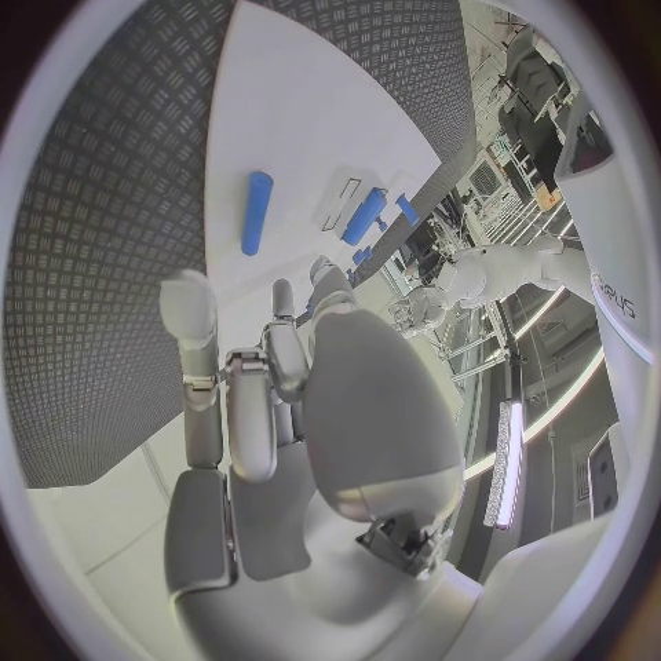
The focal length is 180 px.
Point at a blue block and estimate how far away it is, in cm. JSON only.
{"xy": [260, 186], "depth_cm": 8.8}
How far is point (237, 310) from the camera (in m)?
0.211
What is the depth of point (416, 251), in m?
1.608
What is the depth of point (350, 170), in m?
0.145
